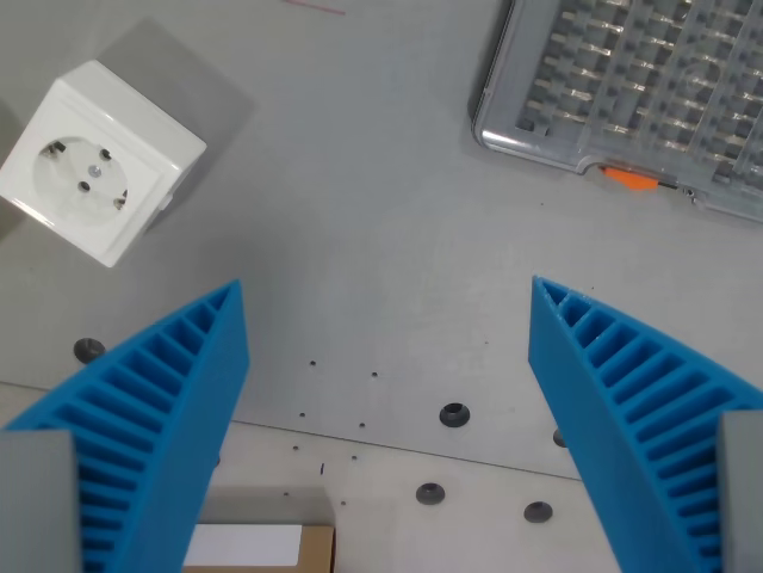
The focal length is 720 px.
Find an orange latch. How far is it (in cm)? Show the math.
Pixel: (630, 179)
Edge pixels: (603, 174), (657, 187)
Size in the image = √((657 - 603)² + (187 - 174)²) = 56 px
Physical size ≈ 2.6 cm
Distance = focal length · physical size / size in the image = 720 · 2.6 / 56 = 33.4 cm
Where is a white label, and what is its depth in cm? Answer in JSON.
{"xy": [256, 546], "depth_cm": 44.3}
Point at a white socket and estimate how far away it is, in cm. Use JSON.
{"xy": [97, 159], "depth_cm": 32.5}
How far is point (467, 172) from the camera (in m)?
0.36
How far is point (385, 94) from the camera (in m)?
0.34
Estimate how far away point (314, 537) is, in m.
0.45
